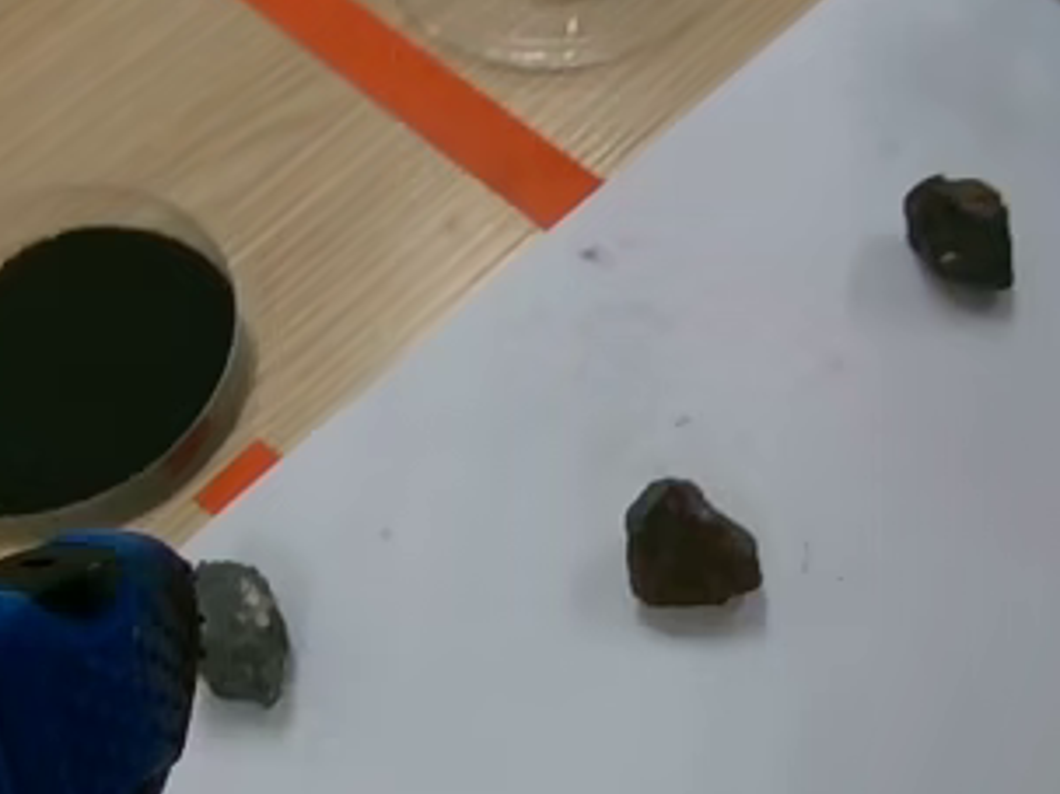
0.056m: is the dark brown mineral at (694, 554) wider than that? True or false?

False

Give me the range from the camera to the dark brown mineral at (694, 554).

About 0.269m

